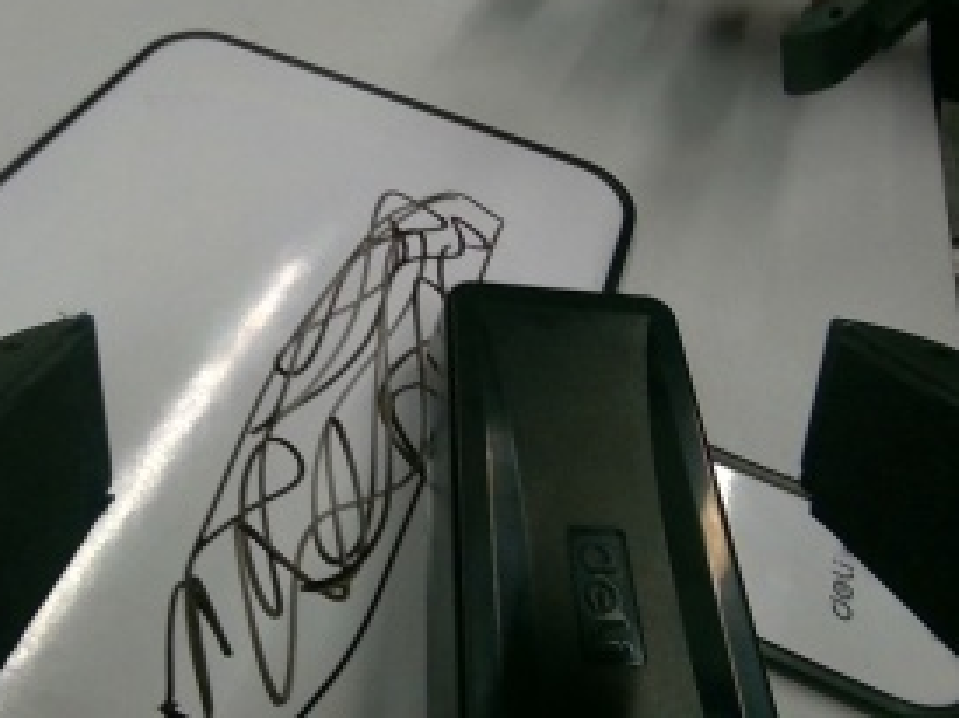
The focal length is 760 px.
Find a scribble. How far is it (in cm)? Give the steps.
Position in the image: (323, 471)
Opposite edges: (247, 426), (417, 499)
Size in pixels = √((417 − 247)² + (499 − 426)²) = 185 px
Actual size ≈ 3.9 cm
Depth = focal length × actual size ÷ size in pixels = 760 × 3.9 ÷ 185 = 16.0 cm
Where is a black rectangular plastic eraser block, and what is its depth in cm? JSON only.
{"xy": [593, 621], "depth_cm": 11.5}
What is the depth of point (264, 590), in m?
0.142
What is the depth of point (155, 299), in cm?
18.2
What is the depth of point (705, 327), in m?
0.198
